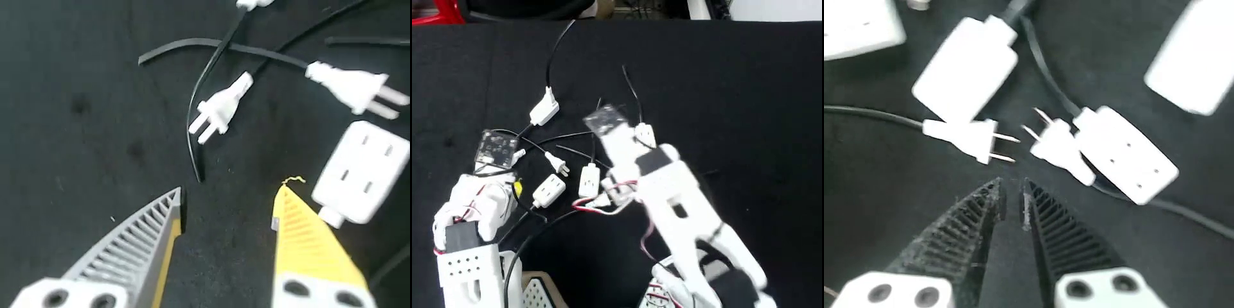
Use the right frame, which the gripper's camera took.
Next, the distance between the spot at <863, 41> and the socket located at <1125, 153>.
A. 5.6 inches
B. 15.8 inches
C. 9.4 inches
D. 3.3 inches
A.
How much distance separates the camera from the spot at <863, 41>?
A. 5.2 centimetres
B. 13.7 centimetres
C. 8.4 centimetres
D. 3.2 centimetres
B.
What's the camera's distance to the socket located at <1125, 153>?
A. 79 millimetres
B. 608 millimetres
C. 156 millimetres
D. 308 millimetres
C.
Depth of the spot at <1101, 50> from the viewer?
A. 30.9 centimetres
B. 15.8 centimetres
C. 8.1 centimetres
B.
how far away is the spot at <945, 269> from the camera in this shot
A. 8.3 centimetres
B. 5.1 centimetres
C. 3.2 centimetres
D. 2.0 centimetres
A.
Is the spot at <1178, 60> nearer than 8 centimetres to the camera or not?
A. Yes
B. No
B.
